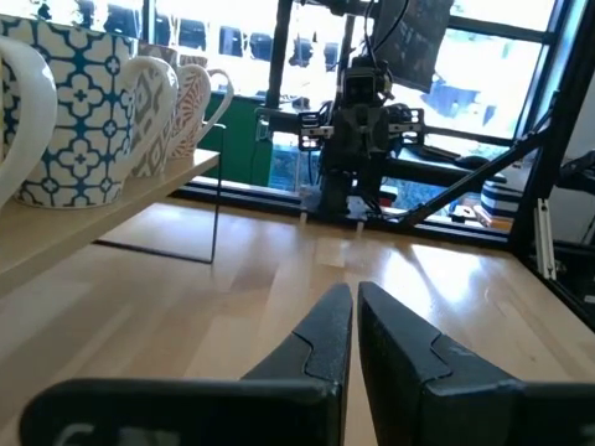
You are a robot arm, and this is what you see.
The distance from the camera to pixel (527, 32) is 3060 millimeters.
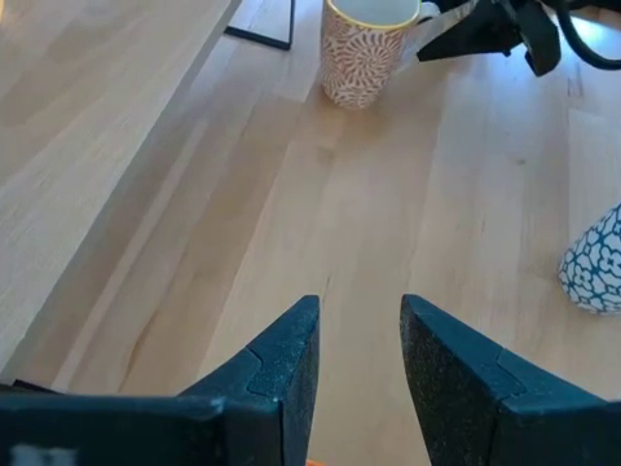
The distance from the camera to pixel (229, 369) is 66 millimeters.
